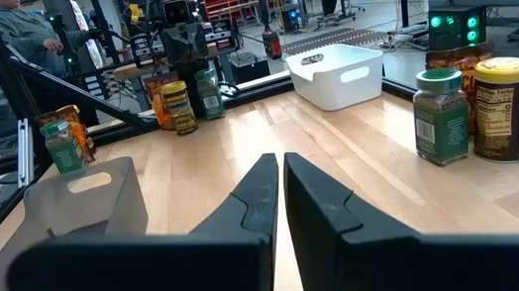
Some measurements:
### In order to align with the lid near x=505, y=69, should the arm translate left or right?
Relative to the gripper, the lid near x=505, y=69 is on the right.

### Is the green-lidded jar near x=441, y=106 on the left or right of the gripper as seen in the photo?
The green-lidded jar near x=441, y=106 lies to the gripper's right.

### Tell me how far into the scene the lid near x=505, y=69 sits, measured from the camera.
The z-distance from the camera to the lid near x=505, y=69 is 12.8 inches.

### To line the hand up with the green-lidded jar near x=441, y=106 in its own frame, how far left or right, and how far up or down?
The in-plane displacement from the gripper axis to the green-lidded jar near x=441, y=106 amounts to 8.1 inches right and 2.4 inches down.

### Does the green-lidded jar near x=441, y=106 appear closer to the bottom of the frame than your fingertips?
No.

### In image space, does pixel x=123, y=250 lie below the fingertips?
Yes.

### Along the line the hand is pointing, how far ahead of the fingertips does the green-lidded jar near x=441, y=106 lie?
The approach-axis offset between the TCP and the green-lidded jar near x=441, y=106 is 9.3 inches.

